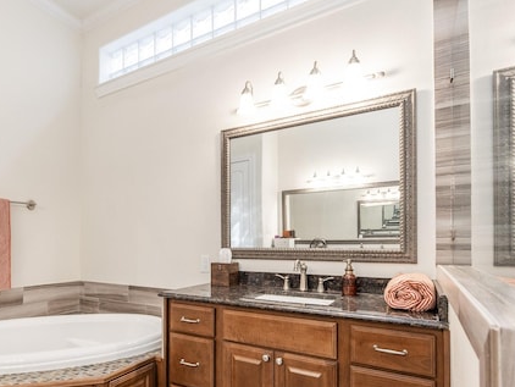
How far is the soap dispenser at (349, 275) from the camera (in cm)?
196.0
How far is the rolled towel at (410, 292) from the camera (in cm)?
155.2
